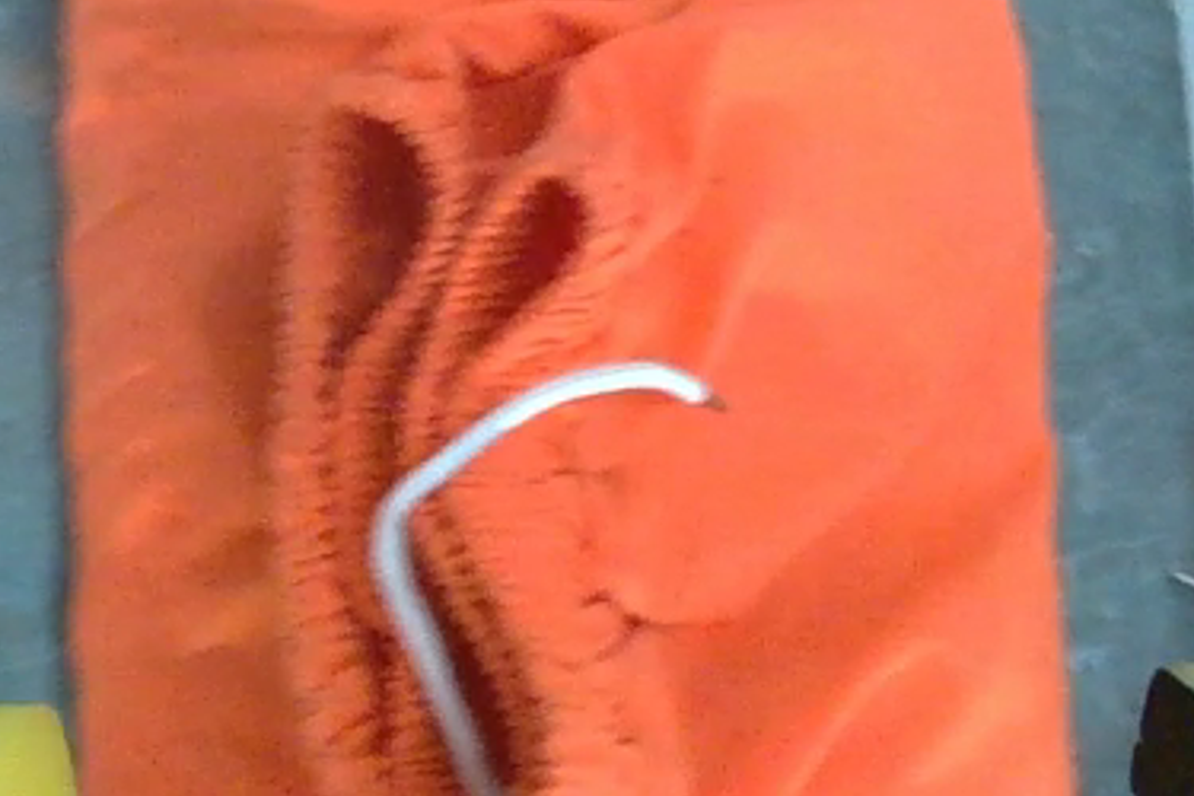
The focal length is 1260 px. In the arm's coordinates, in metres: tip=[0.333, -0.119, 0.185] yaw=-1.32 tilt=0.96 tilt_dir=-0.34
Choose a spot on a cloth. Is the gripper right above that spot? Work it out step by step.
Cloth: at (568, 460)
Where the gripper would land: (13, 686)
Error right in the picture ≈ 0.095 m
Error up in the picture ≈ 0.045 m
Picture right, in the arm's axes = (cos(yaw), sin(yaw)) = (cos(-1.32), sin(-1.32)) = (0.248, -0.969)
Picture up, in the arm's axes = (-sin(yaw), cos(yaw)) = (0.969, 0.248)
Move = error right × picture right + error up × picture up = 0.095 × (0.248, -0.969) + 0.045 × (0.969, 0.248) = (0.067, -0.081) m
New position = tip + move = (0.333, -0.119) + (0.067, -0.081) = (0.400, -0.200) m
Length of the move = √(0.067² + (-0.081)²) = 0.105 m
Lined up (within 0.02 m)? 0.105 ≥ 0.02, so no
